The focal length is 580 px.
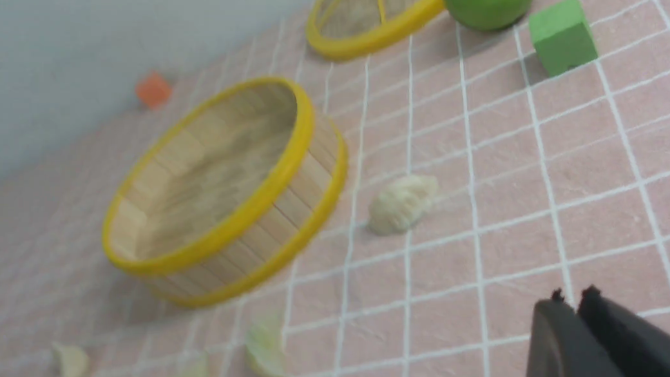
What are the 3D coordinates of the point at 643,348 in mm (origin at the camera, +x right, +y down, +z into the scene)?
(47, 24, 88)

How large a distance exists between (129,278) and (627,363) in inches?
22.36

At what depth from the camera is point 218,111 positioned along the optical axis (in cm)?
60.1

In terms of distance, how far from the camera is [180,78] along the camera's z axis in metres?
0.91

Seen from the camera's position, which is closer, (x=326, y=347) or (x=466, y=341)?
(x=466, y=341)

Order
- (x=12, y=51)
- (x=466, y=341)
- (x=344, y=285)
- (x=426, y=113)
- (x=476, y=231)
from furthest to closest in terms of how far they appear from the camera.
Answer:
(x=12, y=51)
(x=426, y=113)
(x=344, y=285)
(x=476, y=231)
(x=466, y=341)

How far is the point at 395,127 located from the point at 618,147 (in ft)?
0.63

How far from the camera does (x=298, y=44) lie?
0.73m

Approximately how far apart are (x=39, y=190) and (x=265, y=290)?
0.64 m

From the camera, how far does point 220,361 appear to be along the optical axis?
0.44 meters

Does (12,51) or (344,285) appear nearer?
(344,285)

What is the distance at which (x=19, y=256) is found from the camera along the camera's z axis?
2.651 ft

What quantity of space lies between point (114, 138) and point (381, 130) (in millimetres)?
544

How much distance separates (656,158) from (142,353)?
415 mm

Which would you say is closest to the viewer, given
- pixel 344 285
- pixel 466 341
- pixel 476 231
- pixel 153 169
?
pixel 466 341

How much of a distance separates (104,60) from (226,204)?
505 mm

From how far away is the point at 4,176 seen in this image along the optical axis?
1.09 meters

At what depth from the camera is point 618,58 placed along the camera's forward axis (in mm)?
403

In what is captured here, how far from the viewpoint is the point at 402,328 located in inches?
14.33

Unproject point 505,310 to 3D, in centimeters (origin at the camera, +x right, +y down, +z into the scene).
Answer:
(9.7, 6.9, 33.1)

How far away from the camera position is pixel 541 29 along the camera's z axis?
41.6cm

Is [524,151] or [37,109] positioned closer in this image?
[524,151]

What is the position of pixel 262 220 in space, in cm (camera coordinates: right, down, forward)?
(-5.4, 2.4, 43.5)
